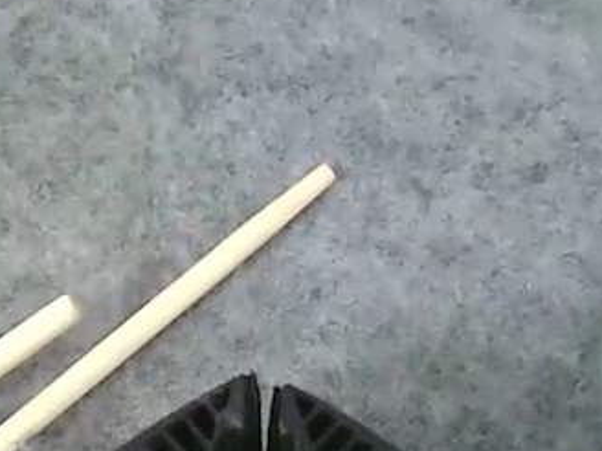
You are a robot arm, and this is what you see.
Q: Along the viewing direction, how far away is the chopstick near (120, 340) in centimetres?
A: 16.3 cm.
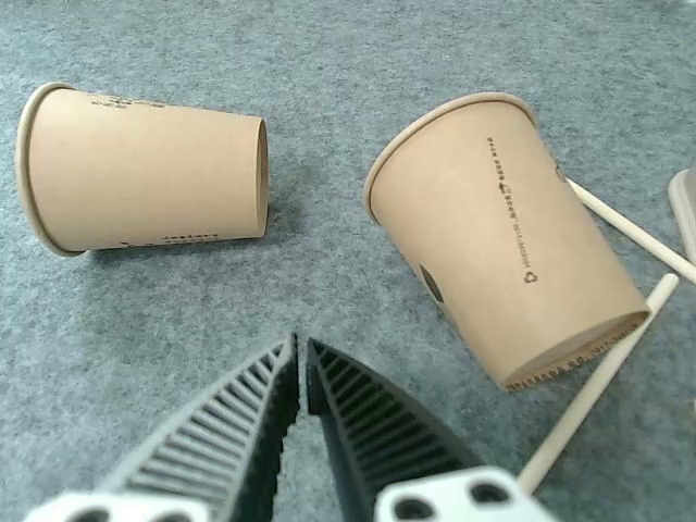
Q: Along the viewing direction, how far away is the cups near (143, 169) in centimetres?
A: 18.6 cm.
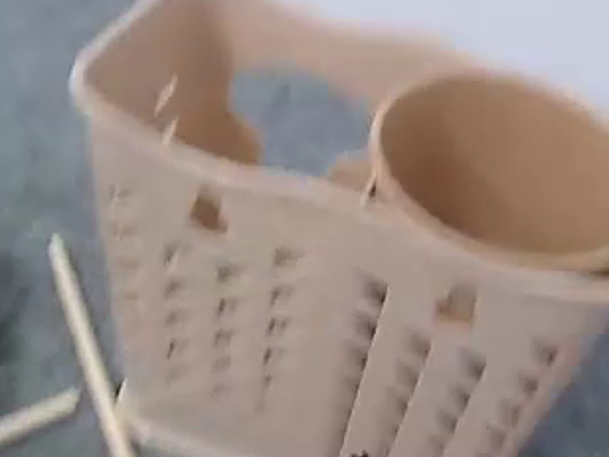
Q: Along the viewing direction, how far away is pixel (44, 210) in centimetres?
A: 43.0 cm.
